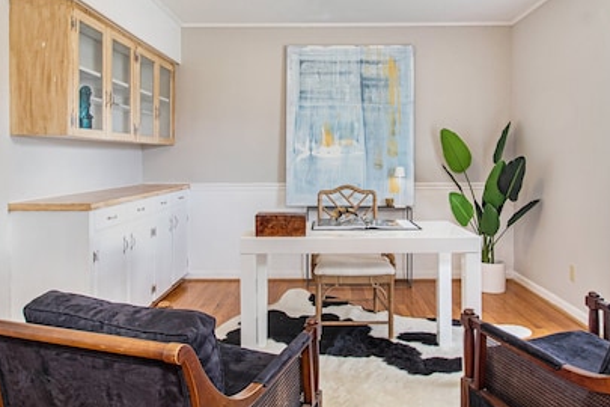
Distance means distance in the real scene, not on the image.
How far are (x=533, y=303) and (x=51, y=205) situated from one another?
359 cm

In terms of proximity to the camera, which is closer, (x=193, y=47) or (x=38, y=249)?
(x=38, y=249)

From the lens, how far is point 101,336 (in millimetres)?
1118

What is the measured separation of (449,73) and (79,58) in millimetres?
3325

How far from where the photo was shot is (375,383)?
8.72ft

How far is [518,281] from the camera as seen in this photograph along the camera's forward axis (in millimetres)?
4727

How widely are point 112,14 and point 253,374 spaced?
2.63 metres

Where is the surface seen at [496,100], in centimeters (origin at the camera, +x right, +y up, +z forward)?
(187, 101, 479)

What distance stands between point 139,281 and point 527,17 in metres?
3.93

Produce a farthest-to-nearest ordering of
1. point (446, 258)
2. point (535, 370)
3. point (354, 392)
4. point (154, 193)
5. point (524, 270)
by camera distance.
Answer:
point (524, 270), point (154, 193), point (446, 258), point (354, 392), point (535, 370)

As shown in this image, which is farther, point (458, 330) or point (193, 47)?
point (193, 47)

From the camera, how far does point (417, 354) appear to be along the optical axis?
300 centimetres

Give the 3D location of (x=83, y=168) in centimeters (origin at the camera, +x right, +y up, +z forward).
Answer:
(-165, 27, 377)

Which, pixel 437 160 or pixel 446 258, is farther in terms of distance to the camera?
pixel 437 160

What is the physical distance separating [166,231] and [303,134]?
1546mm

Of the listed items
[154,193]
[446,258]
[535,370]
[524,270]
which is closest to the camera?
[535,370]

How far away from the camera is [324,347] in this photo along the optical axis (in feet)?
10.4

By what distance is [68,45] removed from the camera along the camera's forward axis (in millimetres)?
2874

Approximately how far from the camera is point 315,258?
3.49 m

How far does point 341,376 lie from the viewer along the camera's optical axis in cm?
275

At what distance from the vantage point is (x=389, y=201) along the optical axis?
378 centimetres

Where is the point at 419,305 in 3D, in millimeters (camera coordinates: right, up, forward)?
(911, -796, 4045)

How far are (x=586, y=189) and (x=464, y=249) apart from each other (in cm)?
124
